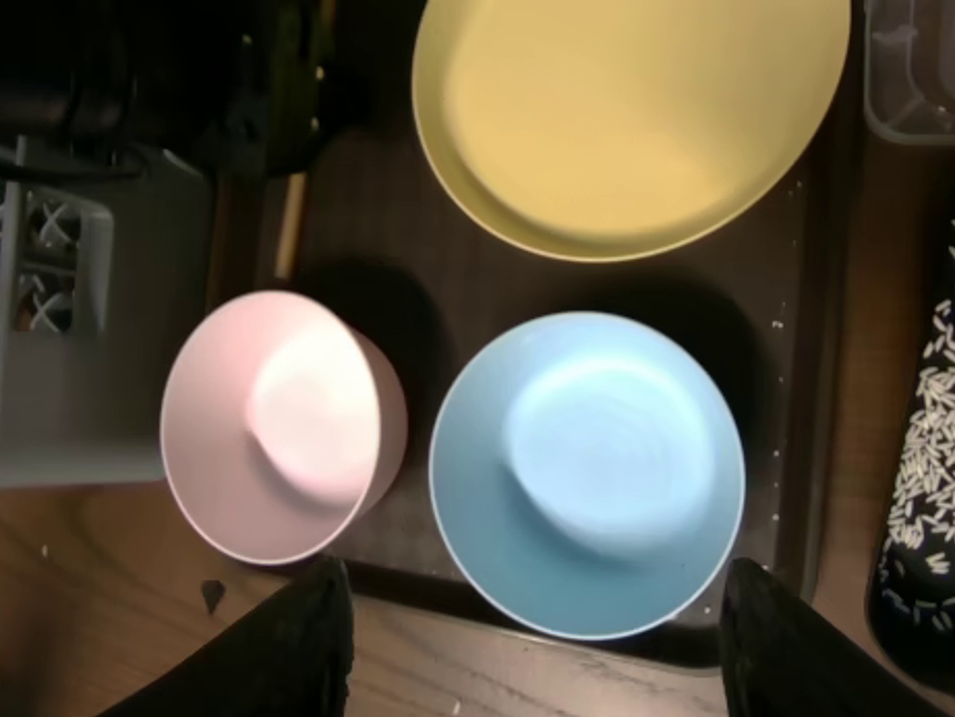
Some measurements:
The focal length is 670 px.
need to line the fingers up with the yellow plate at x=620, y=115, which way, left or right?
Hmm, right.
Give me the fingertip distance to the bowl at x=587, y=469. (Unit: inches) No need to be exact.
Close to 8 in.
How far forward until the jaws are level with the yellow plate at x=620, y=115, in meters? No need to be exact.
Approximately 0.25 m.
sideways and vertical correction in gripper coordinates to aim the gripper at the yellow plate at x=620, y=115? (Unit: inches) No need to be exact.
Move 2 in to the right and 2 in up.
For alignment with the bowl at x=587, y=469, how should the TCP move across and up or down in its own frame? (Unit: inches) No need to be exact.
The in-plane displacement from the gripper axis to the bowl at x=587, y=469 amounts to 1 in to the right and 4 in down.
